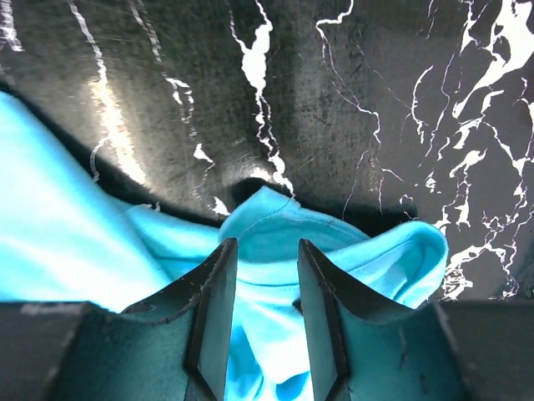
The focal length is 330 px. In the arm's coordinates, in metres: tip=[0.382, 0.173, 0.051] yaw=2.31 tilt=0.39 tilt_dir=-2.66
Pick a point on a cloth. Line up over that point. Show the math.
Cloth: pixel (77, 244)
Spot straight below the gripper: (260, 209)
Offset right in the image ≈ -0.093 m
Offset up in the image ≈ -0.006 m
Image right, in the arm's axes = (cos(yaw), sin(yaw)) = (cos(2.31), sin(2.31)) = (-0.674, 0.739)
Image up, in the arm's axes = (-sin(yaw), cos(yaw)) = (-0.739, -0.674)
Move = offset right × image right + offset up × image up = -0.093 × (-0.674, 0.739) + (-0.006) × (-0.739, -0.674) = (0.067, -0.065) m
Target = tip + move = (0.382, 0.173) + (0.067, -0.065) = (0.449, 0.108) m
Distance to move = √(0.067² + (-0.065)²) = 0.093 m
Already lined up (within 0.02 m)? 0.093 ≥ 0.02, so no
